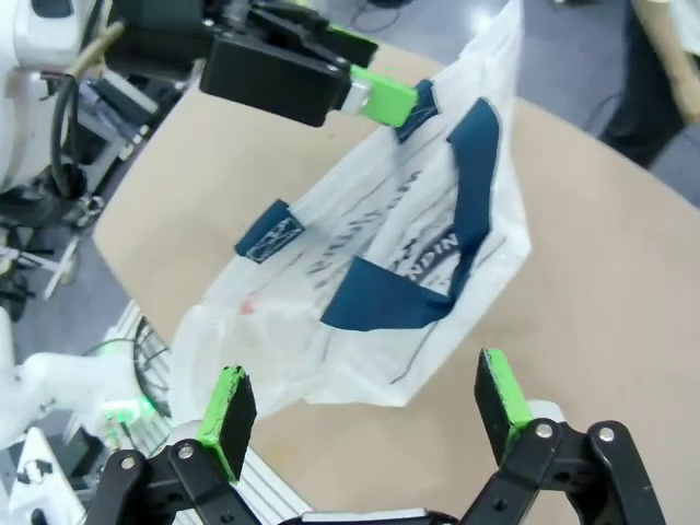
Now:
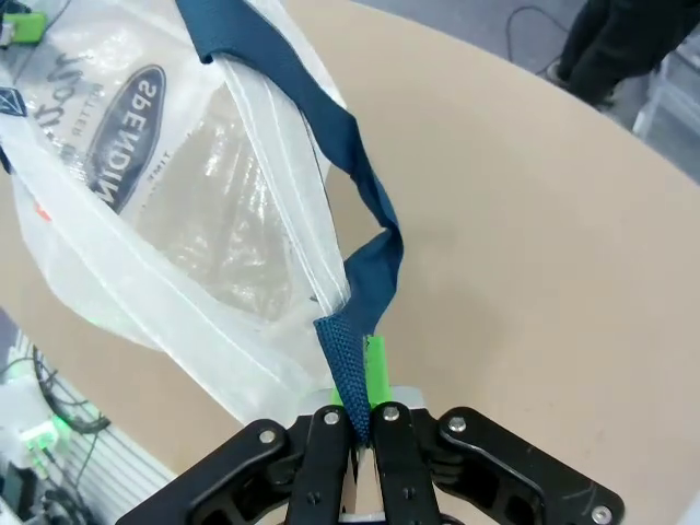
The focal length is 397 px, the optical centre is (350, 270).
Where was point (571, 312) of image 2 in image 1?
[634, 355]
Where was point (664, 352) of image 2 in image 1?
out of view
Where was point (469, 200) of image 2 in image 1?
[559, 252]
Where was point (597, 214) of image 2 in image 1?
[663, 274]
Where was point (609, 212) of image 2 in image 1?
[673, 273]
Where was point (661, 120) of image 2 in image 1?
out of view
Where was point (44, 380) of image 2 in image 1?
[140, 362]
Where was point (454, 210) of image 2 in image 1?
[546, 259]
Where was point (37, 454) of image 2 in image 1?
[114, 425]
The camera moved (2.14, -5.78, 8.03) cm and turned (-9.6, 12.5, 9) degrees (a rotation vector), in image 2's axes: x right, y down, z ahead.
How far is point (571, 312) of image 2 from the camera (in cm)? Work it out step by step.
Same point in image 1: (634, 355)
Lens distortion: too large to triangulate
Estimated depth: about 36.0 cm
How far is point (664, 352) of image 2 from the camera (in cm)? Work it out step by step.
Same point in image 1: out of view, so can't triangulate
Estimated depth: about 34.0 cm
